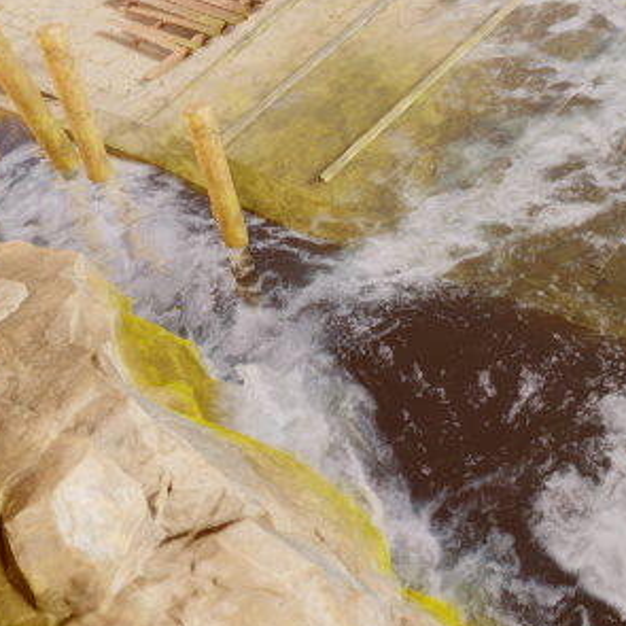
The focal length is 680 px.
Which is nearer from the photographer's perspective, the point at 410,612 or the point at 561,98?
the point at 410,612

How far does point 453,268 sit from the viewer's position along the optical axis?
6.96 m

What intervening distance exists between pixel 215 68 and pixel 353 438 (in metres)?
6.43

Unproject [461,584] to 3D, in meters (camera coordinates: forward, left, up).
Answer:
(5.10, -1.10, -2.07)

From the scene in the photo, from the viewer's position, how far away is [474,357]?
724cm

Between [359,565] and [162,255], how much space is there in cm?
615

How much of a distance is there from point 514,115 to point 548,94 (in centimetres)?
50

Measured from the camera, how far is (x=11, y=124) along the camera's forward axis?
1096 cm

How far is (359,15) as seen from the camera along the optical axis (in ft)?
35.1

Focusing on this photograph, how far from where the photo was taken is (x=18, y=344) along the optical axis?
5110 mm

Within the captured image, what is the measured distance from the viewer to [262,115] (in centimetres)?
936

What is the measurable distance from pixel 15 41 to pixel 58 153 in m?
3.52

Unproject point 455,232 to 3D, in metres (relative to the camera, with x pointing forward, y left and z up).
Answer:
(7.33, -1.36, 0.74)

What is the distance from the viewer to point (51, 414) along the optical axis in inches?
176

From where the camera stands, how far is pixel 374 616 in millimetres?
3748

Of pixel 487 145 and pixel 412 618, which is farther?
pixel 487 145

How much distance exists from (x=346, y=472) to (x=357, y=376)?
1694 mm

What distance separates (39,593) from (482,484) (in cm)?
404

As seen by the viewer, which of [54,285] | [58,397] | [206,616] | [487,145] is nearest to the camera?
[206,616]

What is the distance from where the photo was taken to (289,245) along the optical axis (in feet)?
26.4

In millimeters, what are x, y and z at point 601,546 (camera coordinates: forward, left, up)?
(5642, -2276, -1908)

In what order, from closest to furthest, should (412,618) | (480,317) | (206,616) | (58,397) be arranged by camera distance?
(206,616) → (412,618) → (58,397) → (480,317)

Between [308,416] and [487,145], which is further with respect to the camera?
[487,145]
